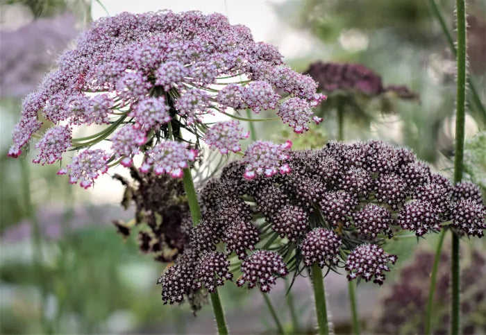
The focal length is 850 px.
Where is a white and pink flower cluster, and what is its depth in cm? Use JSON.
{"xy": [164, 94], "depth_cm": 27.9}
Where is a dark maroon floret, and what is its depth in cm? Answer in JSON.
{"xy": [369, 263], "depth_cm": 27.4}
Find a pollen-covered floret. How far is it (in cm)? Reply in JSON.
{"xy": [168, 158], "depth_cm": 26.0}
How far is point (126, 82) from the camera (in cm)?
26.7
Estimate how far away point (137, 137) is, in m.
0.264
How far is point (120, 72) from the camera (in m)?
0.274
